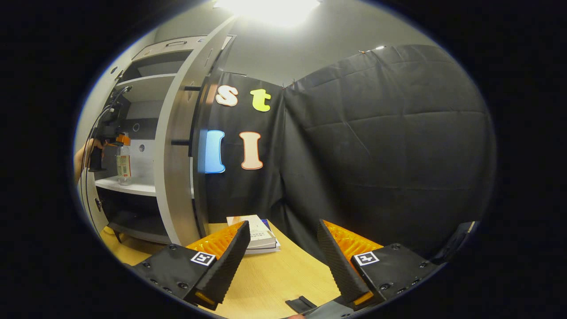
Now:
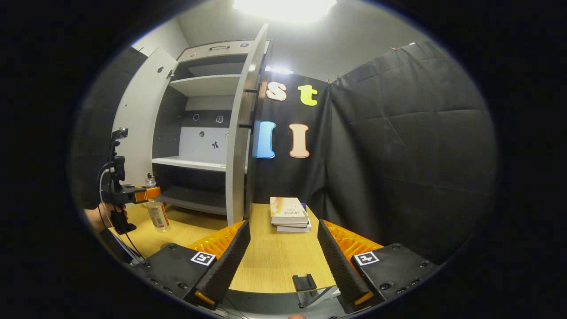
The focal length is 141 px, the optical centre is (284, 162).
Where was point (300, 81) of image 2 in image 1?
[253, 84]
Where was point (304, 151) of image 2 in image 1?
[257, 162]
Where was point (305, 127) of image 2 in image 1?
[257, 135]
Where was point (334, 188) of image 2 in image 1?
[293, 198]
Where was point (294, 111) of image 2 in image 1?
[245, 118]
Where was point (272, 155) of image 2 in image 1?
[222, 169]
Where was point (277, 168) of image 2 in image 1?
[229, 183]
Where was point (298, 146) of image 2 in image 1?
[250, 157]
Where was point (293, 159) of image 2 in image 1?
[245, 171]
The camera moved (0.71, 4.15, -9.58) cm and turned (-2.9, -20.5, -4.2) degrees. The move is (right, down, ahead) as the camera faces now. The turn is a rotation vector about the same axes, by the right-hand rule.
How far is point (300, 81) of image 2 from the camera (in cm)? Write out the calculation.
Match in image 1: (253, 84)
Lens distortion: too large to triangulate
Depth ≈ 113.8 cm
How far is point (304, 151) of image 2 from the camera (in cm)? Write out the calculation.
Match in image 1: (257, 162)
Lens distortion: small
Without the rotation = (257, 162) rotated by (2.9, 20.5, 4.2) degrees = (308, 155)
Parallax in x = 308 - 304 = 4 px, too small to triangulate
Depth ≈ 110.6 cm
